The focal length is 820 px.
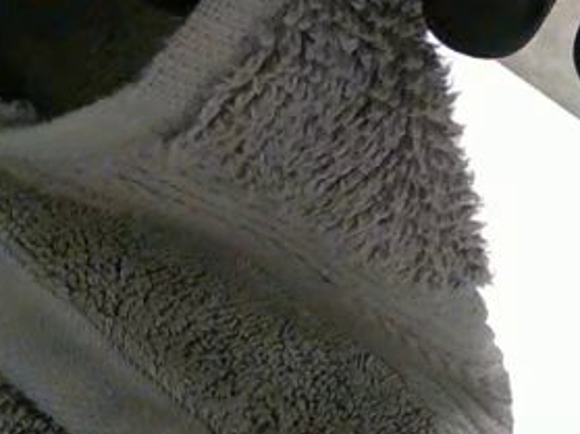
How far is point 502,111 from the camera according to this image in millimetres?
561

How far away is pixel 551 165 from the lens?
0.533 metres

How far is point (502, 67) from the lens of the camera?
2.033 feet

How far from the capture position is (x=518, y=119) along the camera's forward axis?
1.841 ft
